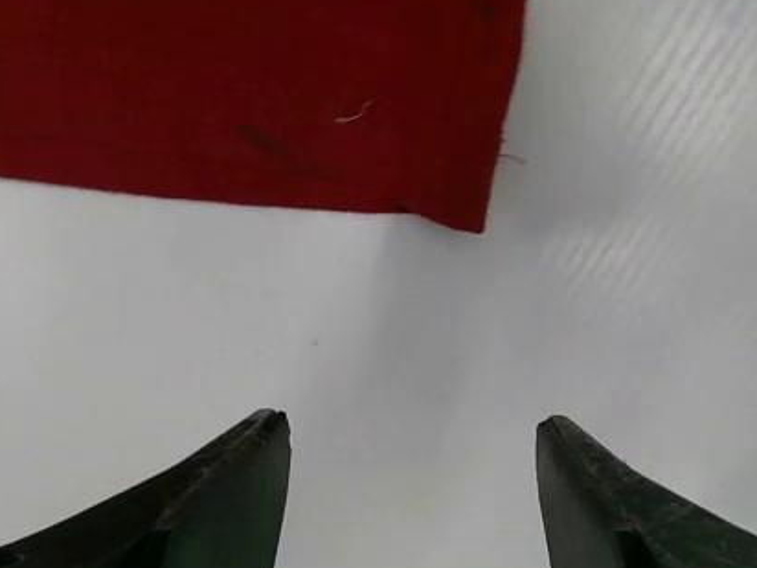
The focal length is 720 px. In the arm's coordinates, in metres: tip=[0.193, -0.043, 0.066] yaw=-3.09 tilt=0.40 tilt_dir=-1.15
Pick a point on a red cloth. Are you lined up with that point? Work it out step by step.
Red cloth: pixel (291, 46)
Spot straight below the gripper: (450, 298)
Gap right in the picture ~ -0.036 m
Gap up in the picture ~ 0.065 m
Picture right, in the arm's axes = (cos(yaw), sin(yaw)) = (cos(-3.09), sin(-3.09)) = (-0.999, -0.052)
Picture up, in the arm's axes = (-sin(yaw), cos(yaw)) = (0.052, -0.999)
Move = gap right * picture right + gap up * picture up = -0.036 * (-0.999, -0.052) + 0.065 * (0.052, -0.999) = (0.039, -0.063) m
New position = tip + move = (0.193, -0.043) + (0.039, -0.063) = (0.232, -0.106) m
Length of the move = sqrt(0.039**2 + (-0.063)**2) = 0.074 m
Lined up (within 0.02 m)? 0.074 >= 0.02, so no
